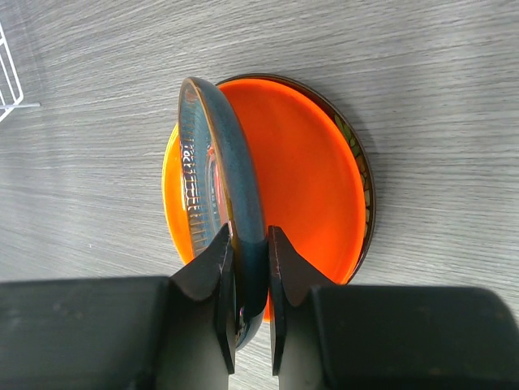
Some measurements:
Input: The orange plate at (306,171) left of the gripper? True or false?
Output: false
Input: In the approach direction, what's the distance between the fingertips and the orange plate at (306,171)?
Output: Moving straight along its axis, the tool tip reaches the level of the orange plate at (306,171) after 1.6 inches.
